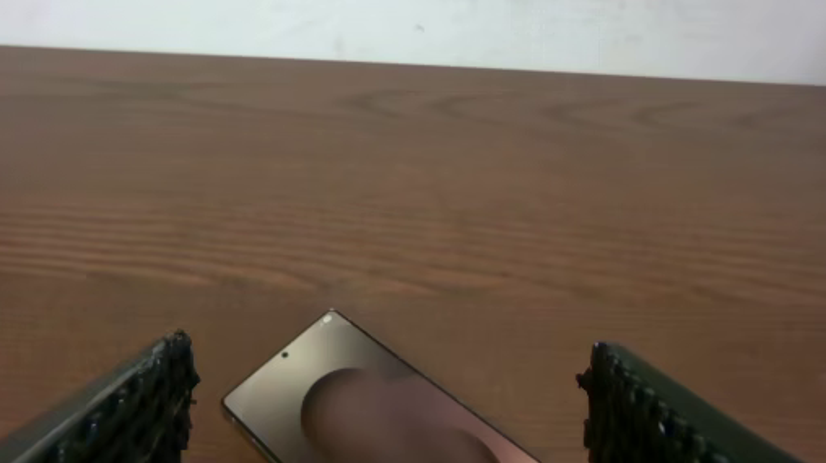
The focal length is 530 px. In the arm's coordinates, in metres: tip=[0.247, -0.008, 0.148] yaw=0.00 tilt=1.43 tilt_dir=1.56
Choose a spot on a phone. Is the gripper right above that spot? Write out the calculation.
Phone: pixel (365, 415)
Going straight down, the gripper lands: below the image
Gap right in the image ≈ -0.008 m
Gap up in the image ≈ 0.083 m
Image right, in the arm's axes = (cos(yaw), sin(yaw)) = (cos(0.00), sin(0.00)) = (1.000, 0.000)
Image up, in the arm's axes = (-sin(yaw), cos(yaw)) = (0.000, 1.000)
Move = gap right * image right + gap up * image up = -0.008 * (1.000, 0.000) + 0.083 * (0.000, 1.000) = (-0.008, 0.083) m
New position = tip + move = (0.247, -0.008) + (-0.008, 0.083) = (0.239, 0.075) m
Length of the move = sqrt((-0.008)^2 + 0.083^2) = 0.083 m
Lined up (within 0.02 m)? 0.083 >= 0.02, so no
